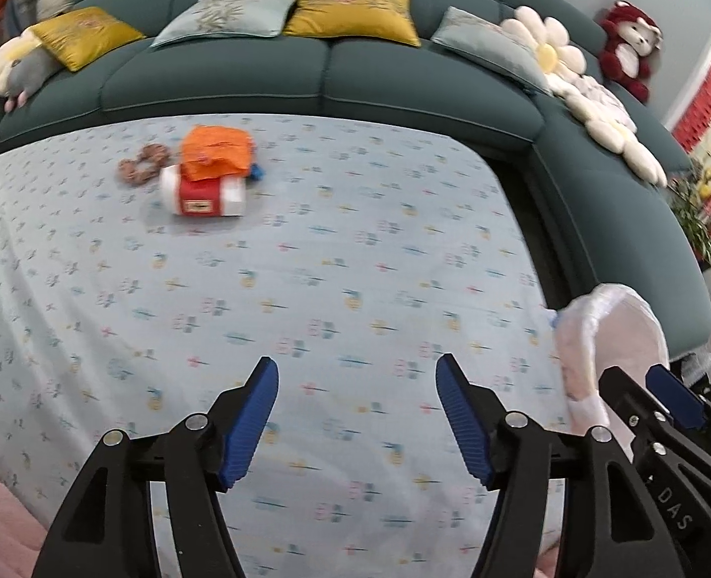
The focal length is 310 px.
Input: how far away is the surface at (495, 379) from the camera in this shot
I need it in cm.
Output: 26.1 cm
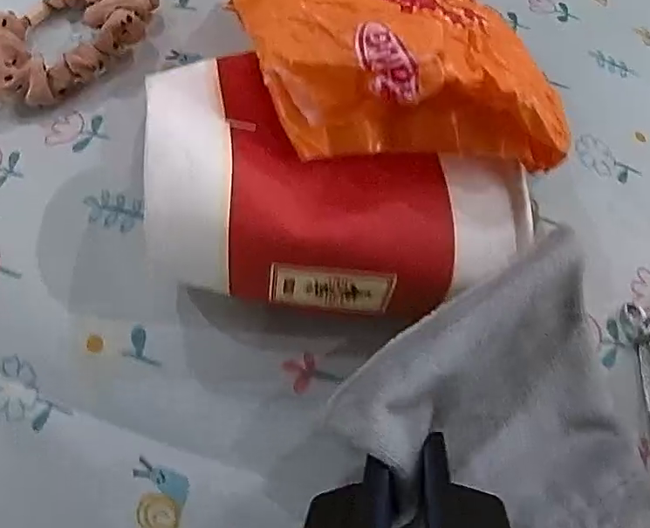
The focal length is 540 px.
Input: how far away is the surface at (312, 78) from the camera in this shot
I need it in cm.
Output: 10.1 cm
